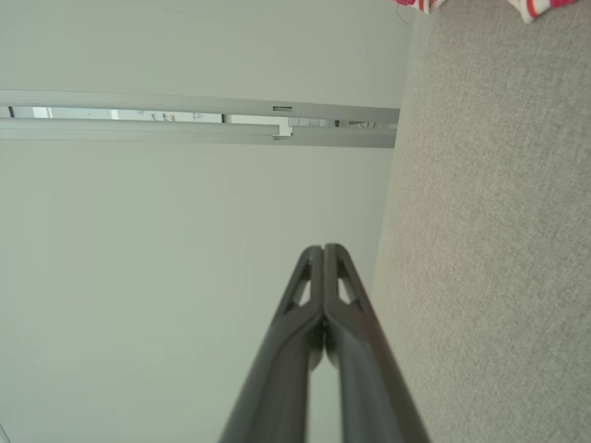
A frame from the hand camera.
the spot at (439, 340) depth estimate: 10.8 inches
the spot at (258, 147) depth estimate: 29.5 inches
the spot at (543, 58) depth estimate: 7.0 inches
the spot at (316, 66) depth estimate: 27.1 inches
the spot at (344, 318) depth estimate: 3.1 inches
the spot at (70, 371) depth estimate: 38.3 inches
